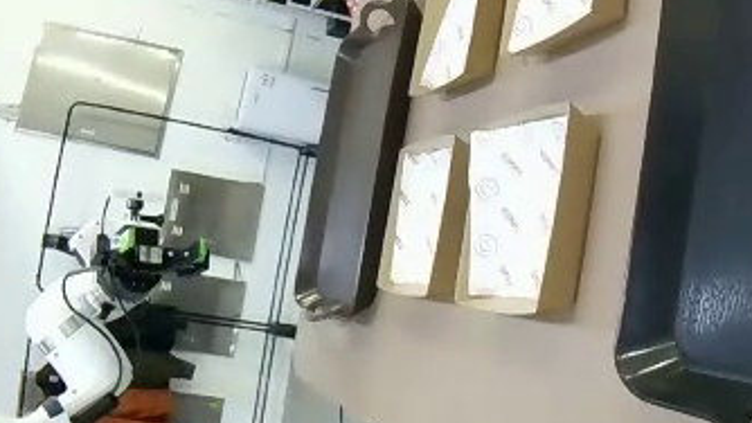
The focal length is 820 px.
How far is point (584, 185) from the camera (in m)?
0.540
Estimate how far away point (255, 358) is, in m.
4.247
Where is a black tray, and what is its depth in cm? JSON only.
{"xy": [379, 118], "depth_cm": 93.7}
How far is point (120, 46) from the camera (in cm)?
372.7
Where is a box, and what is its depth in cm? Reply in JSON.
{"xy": [530, 165], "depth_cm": 58.1}
